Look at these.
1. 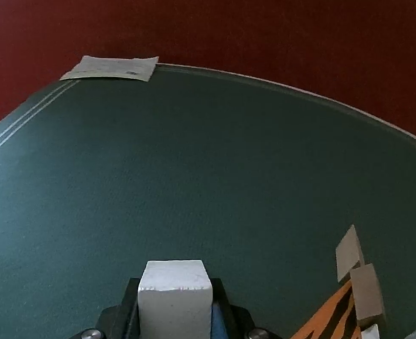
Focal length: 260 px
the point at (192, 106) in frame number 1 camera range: 306 mm.
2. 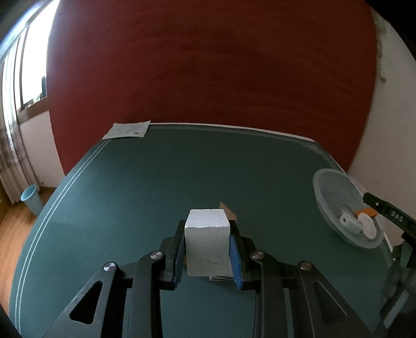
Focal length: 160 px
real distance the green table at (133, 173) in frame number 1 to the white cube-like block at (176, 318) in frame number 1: 126 mm.
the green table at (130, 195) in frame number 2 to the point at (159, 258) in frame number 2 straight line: 204 mm.
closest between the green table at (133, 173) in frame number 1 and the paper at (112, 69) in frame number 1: The green table.
